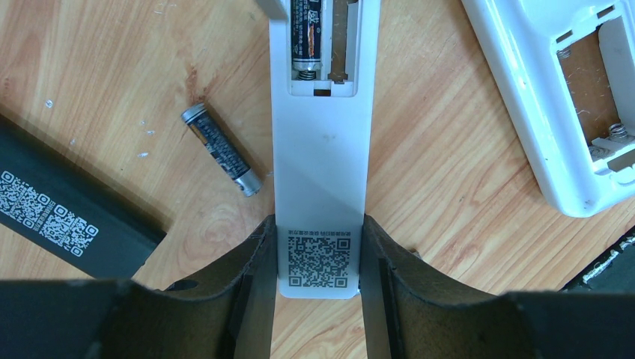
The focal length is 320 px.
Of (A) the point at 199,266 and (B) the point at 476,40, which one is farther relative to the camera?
(A) the point at 199,266

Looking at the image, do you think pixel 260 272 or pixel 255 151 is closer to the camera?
pixel 260 272

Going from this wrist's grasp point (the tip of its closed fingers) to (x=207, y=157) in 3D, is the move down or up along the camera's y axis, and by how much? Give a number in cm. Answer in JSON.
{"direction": "up", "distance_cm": 2.8}

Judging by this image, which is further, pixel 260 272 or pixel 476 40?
pixel 476 40

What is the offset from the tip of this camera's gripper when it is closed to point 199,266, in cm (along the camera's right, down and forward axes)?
(-6.0, 2.4, 1.0)

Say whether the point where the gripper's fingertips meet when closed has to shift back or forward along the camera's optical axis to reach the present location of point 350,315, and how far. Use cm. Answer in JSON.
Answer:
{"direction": "forward", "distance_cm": 2.4}

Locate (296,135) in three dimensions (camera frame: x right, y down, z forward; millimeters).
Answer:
(-10, -16, 114)

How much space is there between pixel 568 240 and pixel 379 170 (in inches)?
4.05

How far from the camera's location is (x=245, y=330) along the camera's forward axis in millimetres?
70

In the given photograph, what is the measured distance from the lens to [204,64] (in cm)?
12.5

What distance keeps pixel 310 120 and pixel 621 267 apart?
175 mm

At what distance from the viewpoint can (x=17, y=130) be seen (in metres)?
0.130

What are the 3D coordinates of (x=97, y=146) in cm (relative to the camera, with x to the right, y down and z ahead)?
(-9.6, -1.5, 13.7)

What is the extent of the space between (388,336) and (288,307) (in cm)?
10.1

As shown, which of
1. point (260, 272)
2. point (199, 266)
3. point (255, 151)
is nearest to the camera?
point (260, 272)

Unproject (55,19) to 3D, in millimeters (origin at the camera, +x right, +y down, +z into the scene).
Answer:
(-100, -60, 119)

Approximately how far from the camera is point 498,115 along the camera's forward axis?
5.29 inches

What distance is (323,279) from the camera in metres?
0.134

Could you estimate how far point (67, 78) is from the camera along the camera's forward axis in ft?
0.414

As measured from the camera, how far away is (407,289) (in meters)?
0.069

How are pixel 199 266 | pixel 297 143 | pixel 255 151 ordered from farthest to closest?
pixel 199 266 → pixel 255 151 → pixel 297 143

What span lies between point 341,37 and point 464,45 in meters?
0.053

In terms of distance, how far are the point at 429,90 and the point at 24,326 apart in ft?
0.435

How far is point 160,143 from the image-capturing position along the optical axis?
137mm

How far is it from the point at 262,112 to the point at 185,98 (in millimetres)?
31

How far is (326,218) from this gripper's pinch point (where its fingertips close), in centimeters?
2.4

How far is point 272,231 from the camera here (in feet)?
0.395
